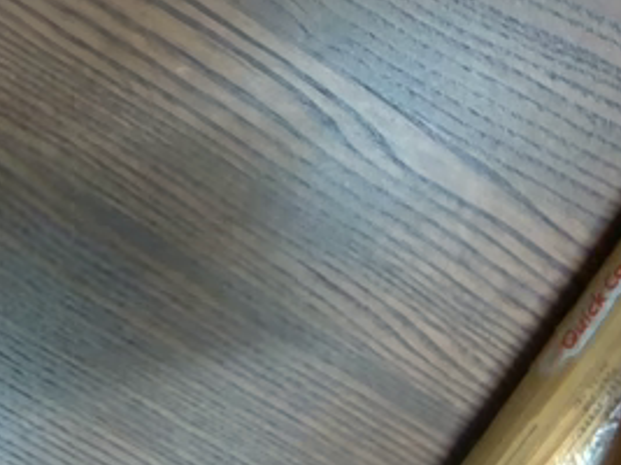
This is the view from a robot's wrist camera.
Query: Distance of the surface at [370, 435] from the lens (cm)?
Result: about 25.8 cm
Query: The surface at [410, 5] — depth (cm)?
Result: about 23.1 cm
Query: Estimate the true distance between the surface at [215, 440] and the surface at [96, 289]. (in cm)
Result: about 6.4 cm
Query: Report the point-to-point distance between the surface at [370, 435] and the surface at [391, 375]. (in cm)
Result: about 2.2 cm
Query: Check whether the distance from the camera to the surface at [215, 440] is below 40 cm.
Result: yes
Query: how far the surface at [36, 373] from the surface at [410, 5]
(in cm)
Result: about 16.4 cm
